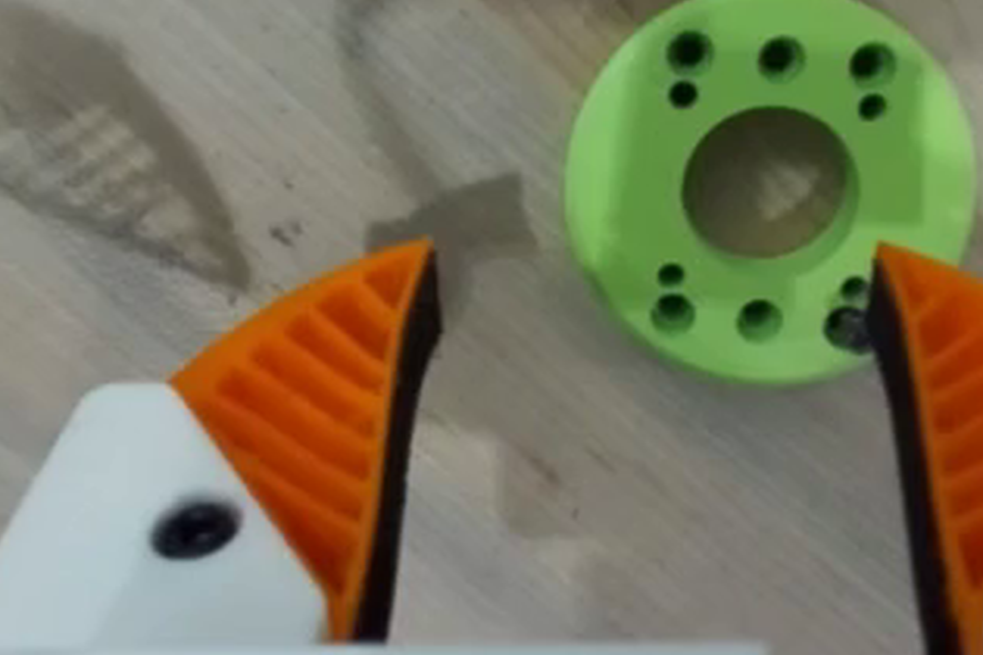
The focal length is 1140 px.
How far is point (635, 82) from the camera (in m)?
0.244
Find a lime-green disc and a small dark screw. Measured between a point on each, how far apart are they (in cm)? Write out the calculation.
Lime-green disc: at (766, 45), depth ≈ 24.4 cm
Small dark screw: at (195, 528), depth ≈ 12.0 cm
Difference across the image ≈ 10.2 cm
Depth difference = 24.4 − 12.0 = 12.4 cm
Total distance = √(difference across the image² + depth difference²) = √(10.2² + 12.4²) = 16.1 cm
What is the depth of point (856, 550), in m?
0.289
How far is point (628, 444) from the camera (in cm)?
28.4
